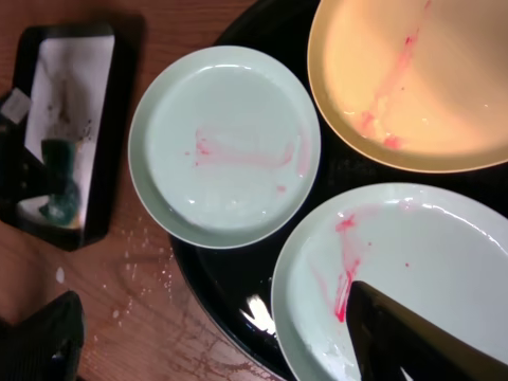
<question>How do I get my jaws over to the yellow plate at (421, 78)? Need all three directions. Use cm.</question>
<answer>Right by 15.7 centimeters / up by 4.1 centimeters / forward by 18.9 centimeters</answer>
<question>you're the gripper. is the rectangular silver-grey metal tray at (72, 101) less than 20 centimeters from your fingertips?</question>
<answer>No</answer>
